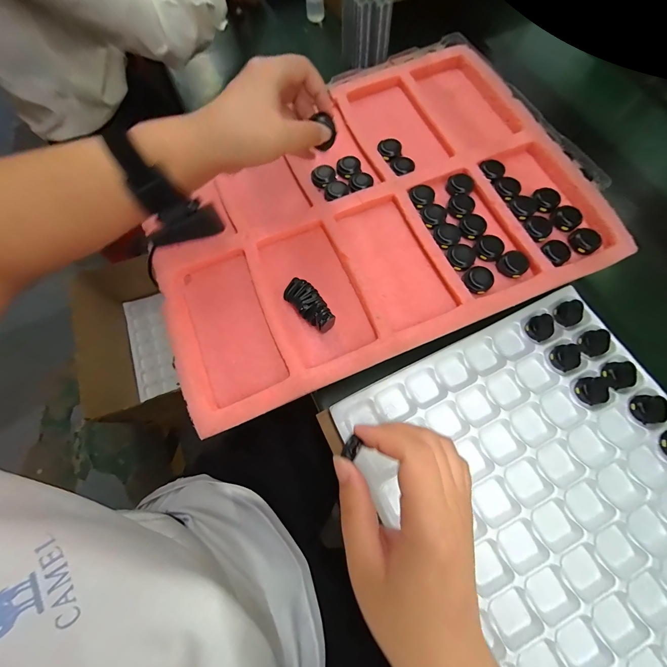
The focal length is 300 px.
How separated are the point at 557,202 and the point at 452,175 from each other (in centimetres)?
12.4

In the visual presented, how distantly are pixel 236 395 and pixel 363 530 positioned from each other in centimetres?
18.7

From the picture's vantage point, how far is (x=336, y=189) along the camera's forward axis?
1.202 feet

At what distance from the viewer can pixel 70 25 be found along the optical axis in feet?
1.625

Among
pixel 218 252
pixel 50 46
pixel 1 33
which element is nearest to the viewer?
pixel 218 252

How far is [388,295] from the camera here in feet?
1.061

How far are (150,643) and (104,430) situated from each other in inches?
44.91

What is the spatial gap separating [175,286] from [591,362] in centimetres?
49.3

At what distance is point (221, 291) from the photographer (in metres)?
0.330

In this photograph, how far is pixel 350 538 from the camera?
0.166 m

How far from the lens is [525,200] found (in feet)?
1.151

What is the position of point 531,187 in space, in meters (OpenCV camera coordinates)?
(0.236, -0.174, 0.355)

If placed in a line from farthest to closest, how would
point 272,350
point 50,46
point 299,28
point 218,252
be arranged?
point 299,28 > point 50,46 > point 218,252 > point 272,350

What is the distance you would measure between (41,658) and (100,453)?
1137mm

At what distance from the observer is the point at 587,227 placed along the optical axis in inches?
13.31

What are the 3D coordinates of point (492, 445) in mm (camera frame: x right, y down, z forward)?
(178, 126, 333)

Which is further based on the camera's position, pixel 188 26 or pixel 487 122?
pixel 188 26

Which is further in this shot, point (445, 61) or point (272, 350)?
point (445, 61)

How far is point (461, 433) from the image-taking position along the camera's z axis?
34.0cm

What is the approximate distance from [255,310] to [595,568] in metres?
0.437

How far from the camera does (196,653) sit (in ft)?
0.657

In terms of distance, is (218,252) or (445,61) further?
(445,61)

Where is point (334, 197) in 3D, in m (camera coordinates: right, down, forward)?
(0.001, -0.167, 0.363)
